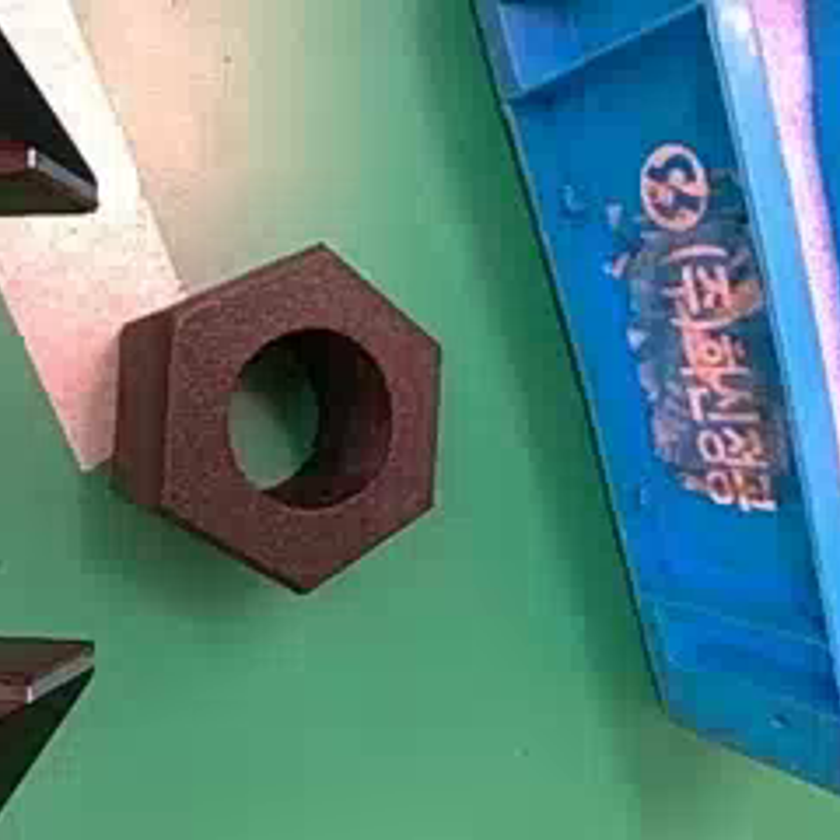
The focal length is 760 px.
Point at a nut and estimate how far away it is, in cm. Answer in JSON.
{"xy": [197, 421], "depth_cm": 19.1}
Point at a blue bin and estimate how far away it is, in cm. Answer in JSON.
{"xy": [600, 351], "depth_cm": 31.7}
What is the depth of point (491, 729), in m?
0.31
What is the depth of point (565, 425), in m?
0.33
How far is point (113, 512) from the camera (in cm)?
22.8
